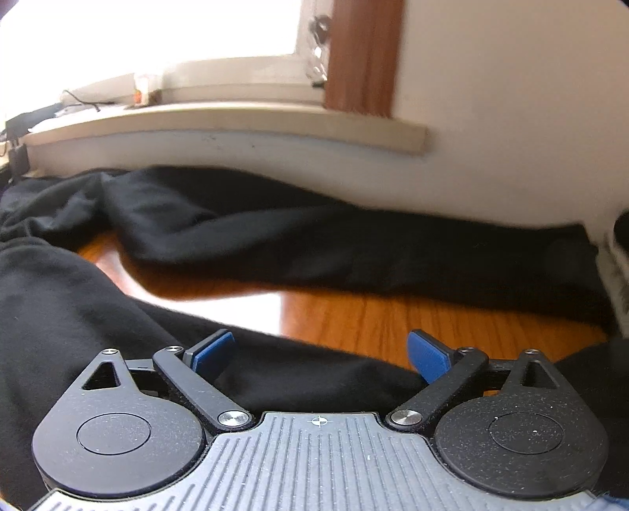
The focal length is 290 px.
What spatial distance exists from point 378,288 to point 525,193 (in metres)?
0.239

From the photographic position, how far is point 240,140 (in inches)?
13.08

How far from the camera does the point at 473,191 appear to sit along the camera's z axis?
0.981 feet

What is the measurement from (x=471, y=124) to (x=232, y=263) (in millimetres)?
282

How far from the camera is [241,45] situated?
1.207 ft

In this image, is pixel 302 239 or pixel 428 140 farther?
pixel 428 140

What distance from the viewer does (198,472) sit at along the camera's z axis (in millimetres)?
40

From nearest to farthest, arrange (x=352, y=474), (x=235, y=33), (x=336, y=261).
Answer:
1. (x=352, y=474)
2. (x=336, y=261)
3. (x=235, y=33)

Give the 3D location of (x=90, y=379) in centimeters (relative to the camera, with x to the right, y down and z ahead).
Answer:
(-6.6, 3.5, 6.2)

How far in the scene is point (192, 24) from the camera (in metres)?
0.353

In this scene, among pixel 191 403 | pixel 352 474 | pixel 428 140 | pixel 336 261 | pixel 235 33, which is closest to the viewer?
pixel 352 474

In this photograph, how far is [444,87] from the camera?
24.6cm

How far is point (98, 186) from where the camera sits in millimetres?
238

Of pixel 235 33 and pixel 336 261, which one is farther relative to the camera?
pixel 235 33

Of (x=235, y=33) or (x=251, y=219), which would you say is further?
(x=235, y=33)

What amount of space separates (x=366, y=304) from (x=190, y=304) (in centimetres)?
12.7

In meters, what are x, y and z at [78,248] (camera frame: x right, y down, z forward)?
(-0.241, -0.014, 0.227)

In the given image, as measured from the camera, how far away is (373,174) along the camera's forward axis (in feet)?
1.048

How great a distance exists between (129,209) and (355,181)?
245 millimetres

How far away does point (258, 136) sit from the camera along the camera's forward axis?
324 mm

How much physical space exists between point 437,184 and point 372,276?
0.529ft

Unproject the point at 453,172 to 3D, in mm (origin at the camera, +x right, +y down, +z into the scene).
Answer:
(158, -102, 294)

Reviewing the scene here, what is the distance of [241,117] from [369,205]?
0.179m
